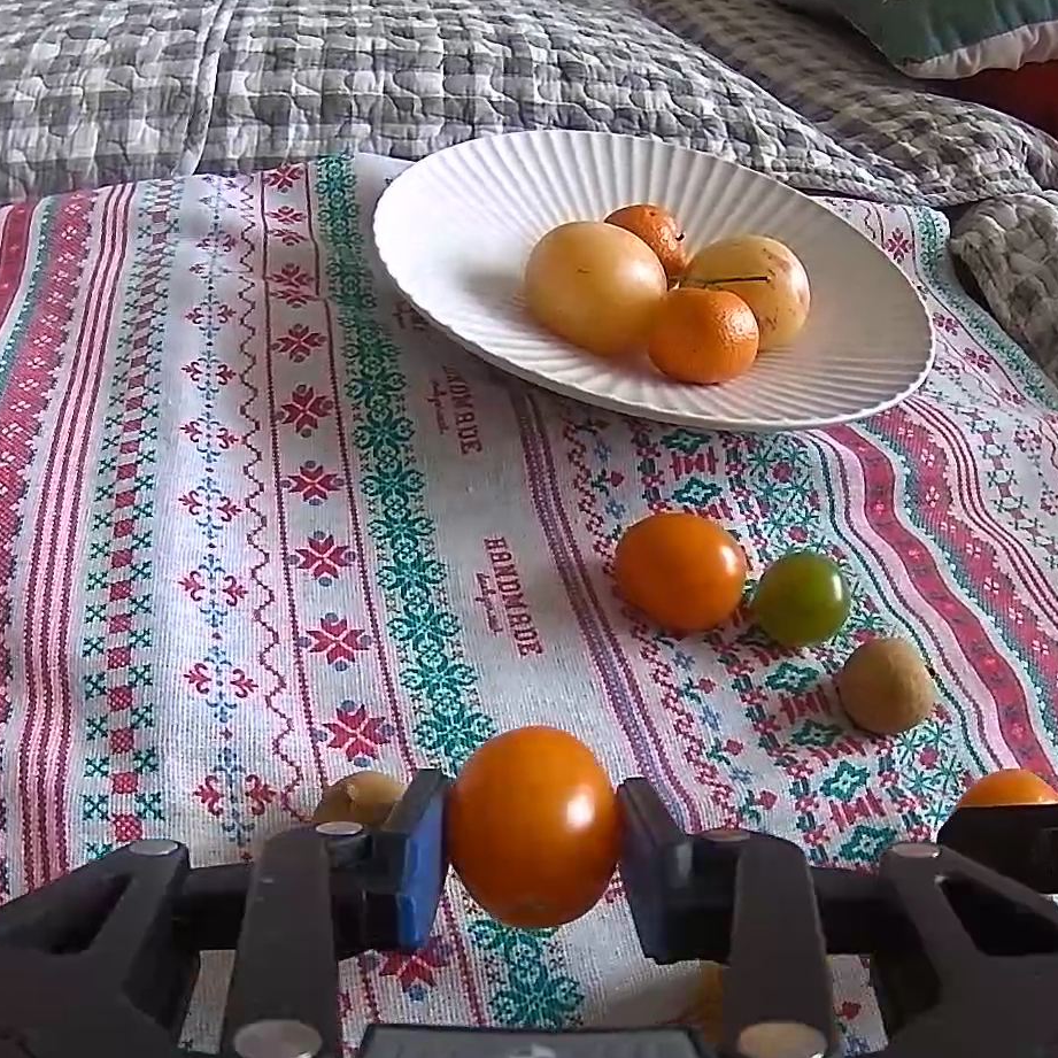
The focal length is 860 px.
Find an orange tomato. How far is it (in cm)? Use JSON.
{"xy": [535, 825], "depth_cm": 13.3}
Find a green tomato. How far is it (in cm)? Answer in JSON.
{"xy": [800, 599], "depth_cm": 22.4}
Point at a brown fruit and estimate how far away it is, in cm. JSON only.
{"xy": [886, 687], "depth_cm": 20.7}
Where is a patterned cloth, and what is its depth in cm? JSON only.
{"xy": [99, 558], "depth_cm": 20.9}
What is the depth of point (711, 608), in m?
0.22
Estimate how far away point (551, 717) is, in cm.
20.8
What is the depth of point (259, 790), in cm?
18.1
